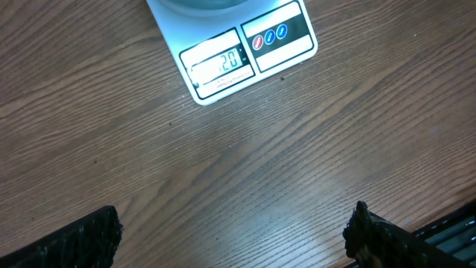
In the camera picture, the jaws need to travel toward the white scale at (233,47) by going up.
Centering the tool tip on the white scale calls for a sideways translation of 0.5 cm left.
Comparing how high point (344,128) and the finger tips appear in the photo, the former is higher.
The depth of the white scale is 26.2 cm.
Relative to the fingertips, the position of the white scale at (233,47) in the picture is higher.
